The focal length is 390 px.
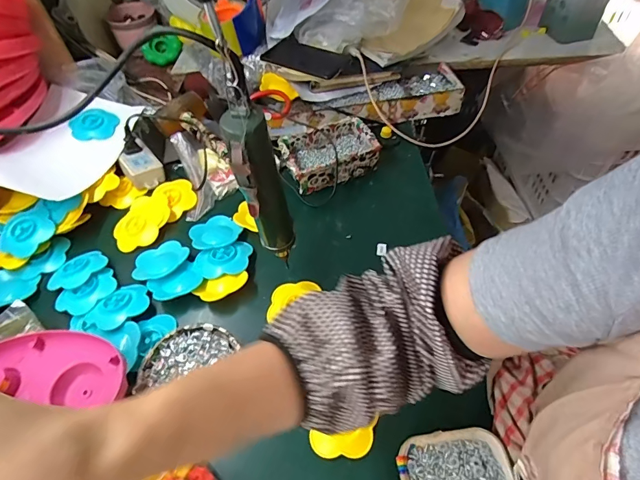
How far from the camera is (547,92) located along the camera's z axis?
2.883ft

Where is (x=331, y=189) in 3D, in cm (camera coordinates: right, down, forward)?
(1.8, -8.2, 62.9)

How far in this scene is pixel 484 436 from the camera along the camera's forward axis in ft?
1.29

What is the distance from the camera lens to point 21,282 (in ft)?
1.85

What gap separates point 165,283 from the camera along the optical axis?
53.7 cm

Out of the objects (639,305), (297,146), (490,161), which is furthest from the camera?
(490,161)

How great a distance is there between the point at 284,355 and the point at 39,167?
602 millimetres

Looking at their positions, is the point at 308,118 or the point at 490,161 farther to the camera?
the point at 490,161

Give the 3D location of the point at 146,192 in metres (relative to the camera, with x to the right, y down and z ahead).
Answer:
(-0.300, -0.082, 0.666)

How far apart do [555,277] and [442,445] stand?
26.1 cm

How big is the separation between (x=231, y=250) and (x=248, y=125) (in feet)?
0.86

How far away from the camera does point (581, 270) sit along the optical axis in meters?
0.20

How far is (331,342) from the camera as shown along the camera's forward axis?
0.26m

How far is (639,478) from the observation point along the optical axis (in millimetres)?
186

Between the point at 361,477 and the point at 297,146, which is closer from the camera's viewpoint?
the point at 361,477

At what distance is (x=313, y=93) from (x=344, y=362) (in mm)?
577

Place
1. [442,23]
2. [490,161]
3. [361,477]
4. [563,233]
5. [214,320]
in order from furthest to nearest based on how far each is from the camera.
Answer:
1. [490,161]
2. [442,23]
3. [214,320]
4. [361,477]
5. [563,233]

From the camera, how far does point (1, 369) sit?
410 mm

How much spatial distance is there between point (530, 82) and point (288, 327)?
0.87 metres

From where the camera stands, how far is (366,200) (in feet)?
2.08

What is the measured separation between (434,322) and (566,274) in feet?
0.28

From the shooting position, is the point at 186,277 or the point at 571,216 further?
the point at 186,277

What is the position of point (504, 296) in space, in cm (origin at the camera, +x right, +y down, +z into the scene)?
(11.3, 3.5, 23.6)
